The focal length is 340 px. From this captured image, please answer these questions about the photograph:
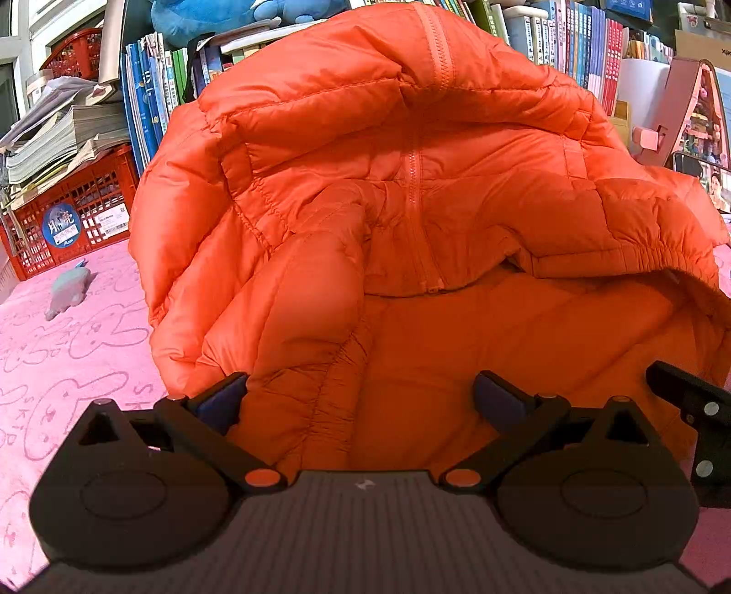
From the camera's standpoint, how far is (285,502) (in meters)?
0.05

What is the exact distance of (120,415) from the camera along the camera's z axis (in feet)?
0.23

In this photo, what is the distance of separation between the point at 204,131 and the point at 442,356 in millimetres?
156

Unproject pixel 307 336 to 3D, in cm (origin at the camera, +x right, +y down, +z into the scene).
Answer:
(-2.1, 1.5, 12.7)

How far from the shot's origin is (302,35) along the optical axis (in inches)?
5.67

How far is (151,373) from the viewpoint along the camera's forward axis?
18.6 centimetres

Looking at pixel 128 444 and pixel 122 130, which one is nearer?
pixel 128 444

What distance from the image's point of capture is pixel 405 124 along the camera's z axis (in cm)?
19.4

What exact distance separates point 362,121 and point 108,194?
0.43 metres

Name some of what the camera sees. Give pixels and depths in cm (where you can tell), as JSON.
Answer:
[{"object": "orange puffer jacket", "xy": [411, 219], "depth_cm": 21.8}, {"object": "small grey toy", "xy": [68, 285]}, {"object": "red crate", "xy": [60, 219]}, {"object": "pink bunny-print cloth", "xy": [68, 347]}]

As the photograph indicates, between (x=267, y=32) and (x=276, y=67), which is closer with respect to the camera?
(x=276, y=67)

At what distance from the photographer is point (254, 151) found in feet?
0.52

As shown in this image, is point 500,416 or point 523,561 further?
point 500,416

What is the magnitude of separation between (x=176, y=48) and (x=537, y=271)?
528 millimetres

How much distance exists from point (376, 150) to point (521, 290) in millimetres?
125

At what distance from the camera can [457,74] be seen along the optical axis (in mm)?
160

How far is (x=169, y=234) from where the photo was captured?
0.456ft

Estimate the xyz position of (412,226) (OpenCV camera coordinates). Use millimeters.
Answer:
(31, -45, 216)
